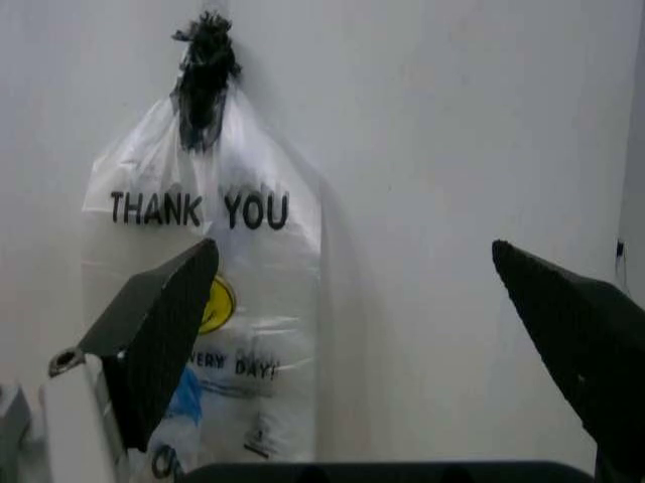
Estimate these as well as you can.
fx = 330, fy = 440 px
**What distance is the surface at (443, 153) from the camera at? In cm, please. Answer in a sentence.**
Seen from the camera, the surface at (443, 153) lies at a depth of 39.1 centimeters.

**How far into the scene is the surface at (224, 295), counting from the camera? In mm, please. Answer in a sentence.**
Relative to the camera, the surface at (224, 295) sits at a depth of 390 millimeters.

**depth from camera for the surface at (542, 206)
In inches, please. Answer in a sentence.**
In this image, the depth of the surface at (542, 206) is roughly 14.9 inches.

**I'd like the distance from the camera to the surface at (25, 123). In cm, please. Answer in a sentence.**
Along the camera's viewing axis, the surface at (25, 123) is 47.0 centimeters out.

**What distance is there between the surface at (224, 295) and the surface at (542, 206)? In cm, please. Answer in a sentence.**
The real-world distance between the surface at (224, 295) and the surface at (542, 206) is approximately 38.3 centimeters.

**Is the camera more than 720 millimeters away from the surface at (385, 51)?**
No.

